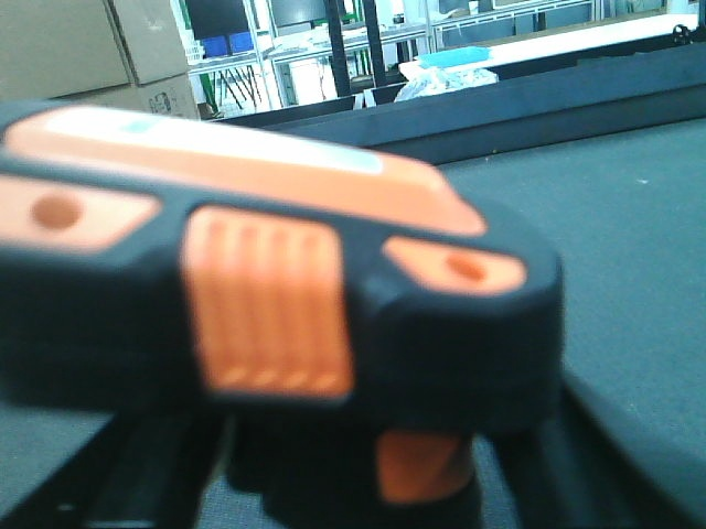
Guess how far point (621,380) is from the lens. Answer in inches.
11.3 inches
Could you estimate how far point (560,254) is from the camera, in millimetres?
421 millimetres
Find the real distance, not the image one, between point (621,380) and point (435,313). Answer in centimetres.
26.6 centimetres
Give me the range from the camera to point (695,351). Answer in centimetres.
29.6 centimetres
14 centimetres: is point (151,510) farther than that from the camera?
no
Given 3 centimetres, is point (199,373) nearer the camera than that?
no
